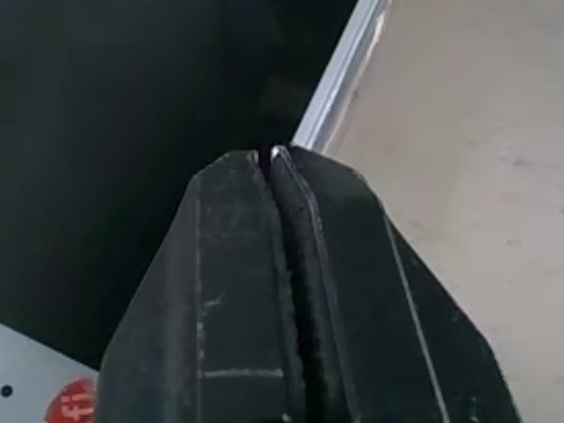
Answer this for the image: point [325, 44] closer to the camera than point [320, 284]? (Y/N)
N
Answer this for the image: point [544, 148] closer to the camera than point [263, 251]? (Y/N)
N
Answer this for the image: point [351, 95] closer to the camera than point [265, 358]? (Y/N)
N
